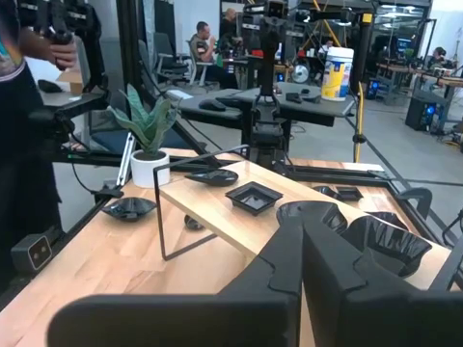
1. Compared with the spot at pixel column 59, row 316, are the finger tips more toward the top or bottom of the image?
top
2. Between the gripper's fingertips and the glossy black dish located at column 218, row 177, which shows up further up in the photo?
the glossy black dish located at column 218, row 177
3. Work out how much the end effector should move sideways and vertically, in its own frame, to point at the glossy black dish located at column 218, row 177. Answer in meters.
left 0.099 meters, down 0.127 meters
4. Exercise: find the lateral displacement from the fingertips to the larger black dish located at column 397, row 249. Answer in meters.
right 0.135 meters
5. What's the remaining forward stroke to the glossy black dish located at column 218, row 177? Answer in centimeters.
approximately 38.4 centimeters
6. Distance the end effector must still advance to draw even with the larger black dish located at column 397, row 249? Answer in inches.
approximately 8.4 inches
